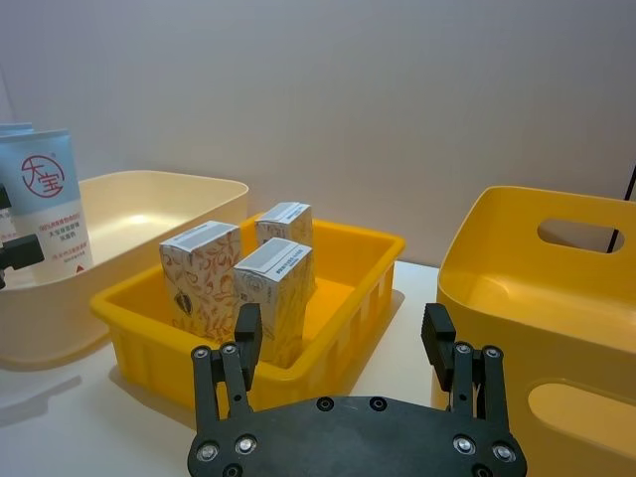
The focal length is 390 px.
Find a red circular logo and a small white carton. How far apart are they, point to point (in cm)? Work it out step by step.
Red circular logo: at (43, 176), depth: about 33.7 cm
Small white carton: at (272, 278), depth: about 25.7 cm
Difference in the image plane: about 22.5 cm
Depth difference = 33.7 - 25.7 = 8.0 cm
Distance = sqrt(difference in the image plane^2 + depth difference^2) = sqrt(22.5^2 + 8.0^2) = 23.9 cm
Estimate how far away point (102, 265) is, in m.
0.325
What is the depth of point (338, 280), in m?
0.453
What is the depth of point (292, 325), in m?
0.303
